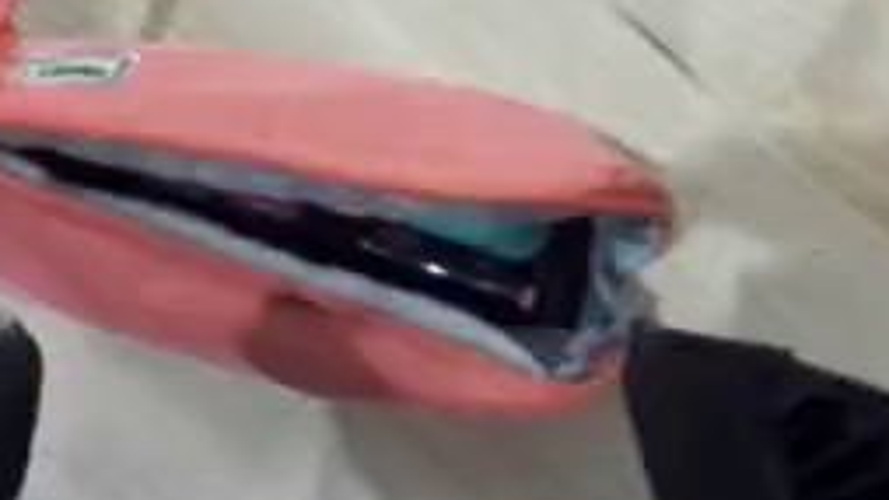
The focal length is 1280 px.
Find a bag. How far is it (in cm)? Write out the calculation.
Position in the image: (358, 232)
Edges: (181, 347), (293, 60)
Size in the image = √((293 - 181)² + (347 - 60)²) = 308 px
Actual size ≈ 8.4 cm
Depth = focal length × actual size / size in the image = 1280 × 8.4 / 308 = 34.9 cm
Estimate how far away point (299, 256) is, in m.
0.316
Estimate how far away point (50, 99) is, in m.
0.328
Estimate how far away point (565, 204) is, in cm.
31.2
